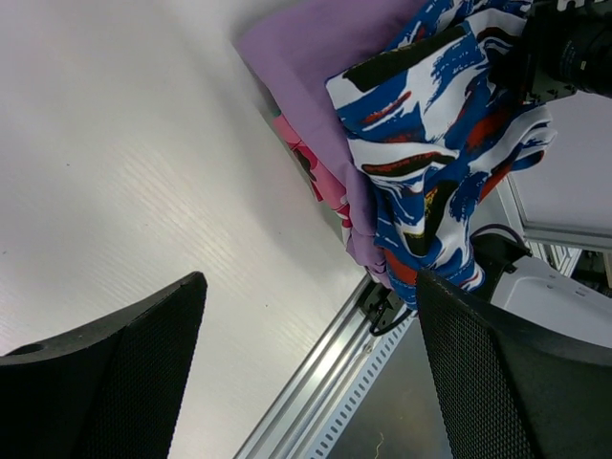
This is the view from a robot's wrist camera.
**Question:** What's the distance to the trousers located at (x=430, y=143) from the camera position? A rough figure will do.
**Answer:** Its depth is about 28 cm.

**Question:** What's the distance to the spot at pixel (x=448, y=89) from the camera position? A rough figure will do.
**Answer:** Its depth is about 31 cm.

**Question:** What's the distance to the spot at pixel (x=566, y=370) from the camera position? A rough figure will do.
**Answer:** Its depth is about 6 cm.

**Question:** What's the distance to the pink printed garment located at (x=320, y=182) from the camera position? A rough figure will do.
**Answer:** Its depth is about 36 cm.

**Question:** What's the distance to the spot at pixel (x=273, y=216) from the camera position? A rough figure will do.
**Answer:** Its depth is about 40 cm.

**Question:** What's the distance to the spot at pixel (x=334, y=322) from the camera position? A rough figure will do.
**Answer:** Its depth is about 47 cm.

